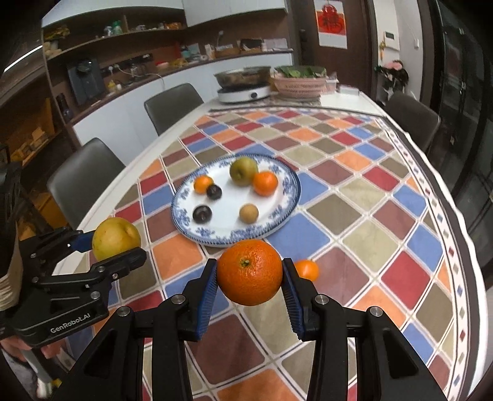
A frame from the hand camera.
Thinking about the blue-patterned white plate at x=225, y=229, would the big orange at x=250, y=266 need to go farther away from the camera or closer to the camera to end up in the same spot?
farther
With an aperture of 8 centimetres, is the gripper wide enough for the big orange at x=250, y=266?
yep
